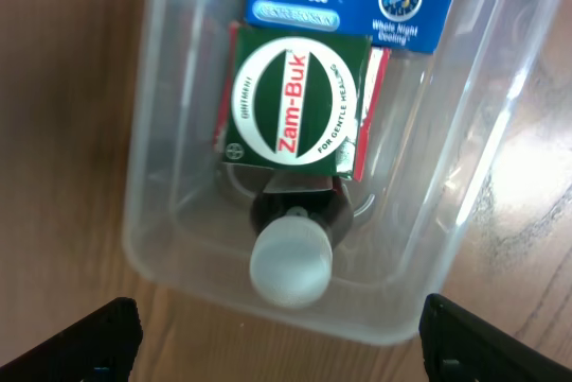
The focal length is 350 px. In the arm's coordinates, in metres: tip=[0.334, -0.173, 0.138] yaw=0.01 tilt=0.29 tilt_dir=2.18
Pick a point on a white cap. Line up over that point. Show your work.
White cap: at (291, 259)
Where the gripper would land: (282, 270)
Offset right in the picture ≈ 0.003 m
Offset up in the picture ≈ 0.003 m
Picture right, in the arm's axes = (cos(yaw), sin(yaw)) = (cos(0.01), sin(0.01)) = (1.000, 0.010)
Picture up, in the arm's axes = (-sin(yaw), cos(yaw)) = (-0.010, 1.000)
Move = offset right × picture right + offset up × picture up = 0.003 × (1.000, 0.010) + 0.003 × (-0.010, 1.000) = (0.003, 0.003) m
Goal = tip + move = (0.334, -0.173) + (0.003, 0.003) = (0.337, -0.170) m
Distance to move = √(0.003² + 0.003²) = 0.004 m
Lined up before the move (within 0.02 m)? 0.004 < 0.02, so yes
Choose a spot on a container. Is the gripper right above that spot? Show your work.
Container: at (451, 90)
Where the gripper would land: (282, 270)
Offset right in the picture ≈ 0.085 m
Offset up in the picture ≈ 0.069 m
Picture right, in the arm's axes = (cos(yaw), sin(yaw)) = (cos(0.01), sin(0.01)) = (1.000, 0.010)
Picture up, in the arm's axes = (-sin(yaw), cos(yaw)) = (-0.010, 1.000)
Move = offset right × picture right + offset up × picture up = 0.085 × (1.000, 0.010) + 0.069 × (-0.010, 1.000) = (0.084, 0.070) m
Goal = tip + move = (0.334, -0.173) + (0.084, 0.070) = (0.418, -0.103) m
Distance to move = √(0.084² + 0.070²) = 0.109 m
Lined up (within 0.02 m)? 0.109 ≥ 0.02, so no
